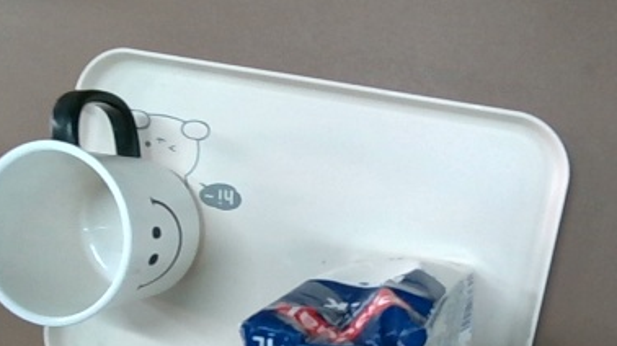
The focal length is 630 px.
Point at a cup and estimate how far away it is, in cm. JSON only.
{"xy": [80, 232], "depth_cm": 40.3}
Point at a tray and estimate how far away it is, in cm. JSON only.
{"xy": [315, 175], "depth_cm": 38.1}
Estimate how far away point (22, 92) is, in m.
0.421
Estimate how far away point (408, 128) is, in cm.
36.7
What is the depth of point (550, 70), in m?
0.351
